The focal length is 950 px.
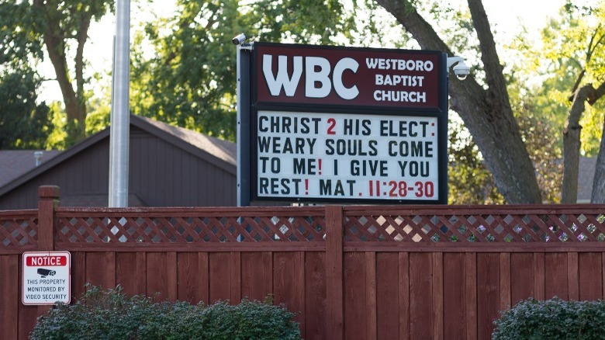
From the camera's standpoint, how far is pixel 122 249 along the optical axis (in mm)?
10797

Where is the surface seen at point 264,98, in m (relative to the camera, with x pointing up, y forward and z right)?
(0.87, 11.63, -0.46)

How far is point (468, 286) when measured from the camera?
404 inches

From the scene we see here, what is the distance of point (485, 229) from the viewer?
10.3 meters

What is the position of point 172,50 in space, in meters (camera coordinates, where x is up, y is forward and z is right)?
(5.03, 40.28, -5.49)

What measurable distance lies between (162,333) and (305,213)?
200cm

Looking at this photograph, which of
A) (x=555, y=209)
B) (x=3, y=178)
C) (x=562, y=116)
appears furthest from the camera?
(x=562, y=116)

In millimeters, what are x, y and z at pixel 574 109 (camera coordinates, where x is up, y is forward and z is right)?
(1277, 20266, 5775)

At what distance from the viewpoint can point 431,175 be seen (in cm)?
1196

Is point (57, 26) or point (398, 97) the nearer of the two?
point (398, 97)

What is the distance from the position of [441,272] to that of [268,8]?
26.5 m

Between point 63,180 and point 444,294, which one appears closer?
point 444,294

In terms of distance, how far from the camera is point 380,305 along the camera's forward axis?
10430mm

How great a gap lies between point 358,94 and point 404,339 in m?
3.18

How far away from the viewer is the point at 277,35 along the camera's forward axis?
117 ft

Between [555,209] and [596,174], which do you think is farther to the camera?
[596,174]

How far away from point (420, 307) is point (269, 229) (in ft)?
6.13

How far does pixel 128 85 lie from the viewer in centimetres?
1316

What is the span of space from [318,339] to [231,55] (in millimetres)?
27521

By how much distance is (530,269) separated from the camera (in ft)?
33.3

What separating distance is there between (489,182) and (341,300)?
21234 millimetres

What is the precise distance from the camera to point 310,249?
34.4 ft

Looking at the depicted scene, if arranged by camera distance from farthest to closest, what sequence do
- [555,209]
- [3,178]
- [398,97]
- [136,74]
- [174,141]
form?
[136,74] > [3,178] > [174,141] > [398,97] > [555,209]
